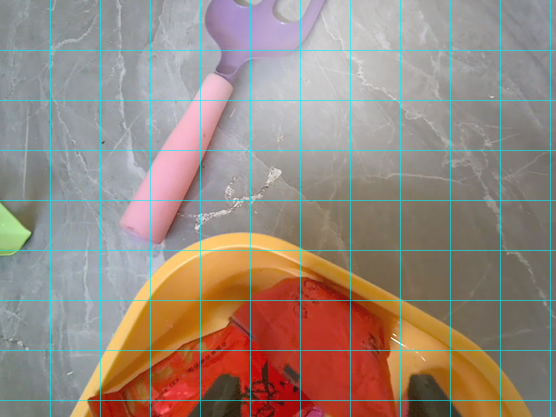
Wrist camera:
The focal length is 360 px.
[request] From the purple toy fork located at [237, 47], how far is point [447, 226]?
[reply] around 16.6 cm
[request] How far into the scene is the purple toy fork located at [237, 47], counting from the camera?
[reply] around 23.2 cm
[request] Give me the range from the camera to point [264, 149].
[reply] around 22.6 cm
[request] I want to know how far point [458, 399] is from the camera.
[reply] around 13.3 cm
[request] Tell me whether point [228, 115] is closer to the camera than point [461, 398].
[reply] no
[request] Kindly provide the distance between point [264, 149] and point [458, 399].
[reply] around 15.7 cm
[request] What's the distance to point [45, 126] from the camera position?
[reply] around 26.6 cm
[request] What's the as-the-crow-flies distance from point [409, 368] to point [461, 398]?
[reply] around 4.9 cm
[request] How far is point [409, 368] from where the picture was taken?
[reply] around 17.9 cm
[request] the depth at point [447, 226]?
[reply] around 19.2 cm
